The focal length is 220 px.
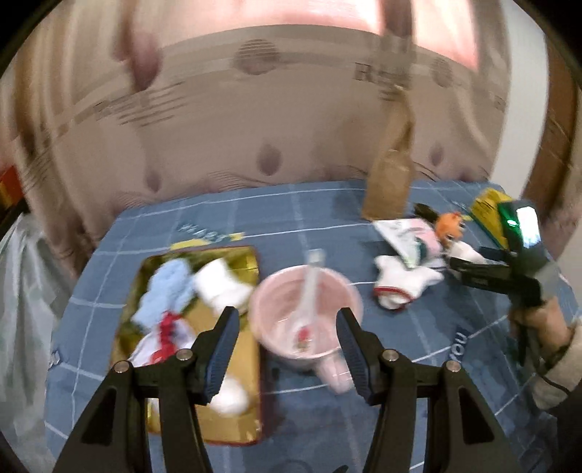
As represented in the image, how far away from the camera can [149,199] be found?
18.59 inches

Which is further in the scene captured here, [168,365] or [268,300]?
[268,300]

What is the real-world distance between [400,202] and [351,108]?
22.3 centimetres

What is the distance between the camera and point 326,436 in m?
0.16

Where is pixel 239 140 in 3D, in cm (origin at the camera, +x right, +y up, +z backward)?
(-9.9, 22.7, -41.3)

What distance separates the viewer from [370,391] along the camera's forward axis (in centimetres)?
6.3

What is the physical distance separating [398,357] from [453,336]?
9.49 inches

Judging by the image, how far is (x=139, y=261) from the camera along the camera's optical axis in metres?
0.34

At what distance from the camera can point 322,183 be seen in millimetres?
483

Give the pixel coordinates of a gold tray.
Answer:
[247, 262]

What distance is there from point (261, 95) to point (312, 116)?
0.365ft

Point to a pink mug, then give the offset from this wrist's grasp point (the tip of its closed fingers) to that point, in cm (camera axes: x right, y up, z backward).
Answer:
[309,320], offset (2.4, -3.9, -9.7)

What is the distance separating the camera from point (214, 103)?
1.135 feet

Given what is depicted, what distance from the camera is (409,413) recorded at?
0.04 m

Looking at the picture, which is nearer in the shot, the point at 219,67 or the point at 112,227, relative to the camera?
the point at 219,67

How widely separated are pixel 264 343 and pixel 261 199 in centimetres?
33.7

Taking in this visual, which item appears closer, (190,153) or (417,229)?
(417,229)

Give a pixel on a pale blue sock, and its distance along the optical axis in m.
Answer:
(167, 291), 0.256 m

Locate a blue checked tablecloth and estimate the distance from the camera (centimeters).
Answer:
[327,226], 38.4 centimeters

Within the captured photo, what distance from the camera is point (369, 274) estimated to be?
0.30 meters

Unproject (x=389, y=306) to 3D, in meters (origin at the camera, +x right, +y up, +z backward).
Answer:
(0.127, -0.069, -0.250)

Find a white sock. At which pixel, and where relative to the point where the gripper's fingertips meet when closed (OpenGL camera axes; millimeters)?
[222, 287], offset (-79, -11, -133)
